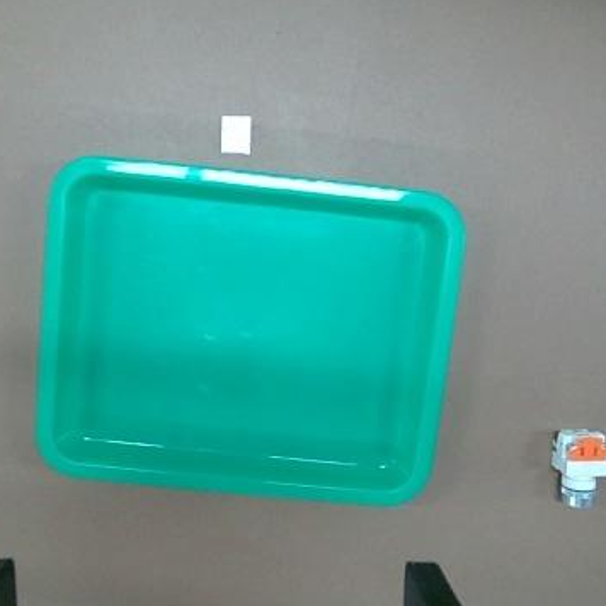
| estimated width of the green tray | 0.335 meters |
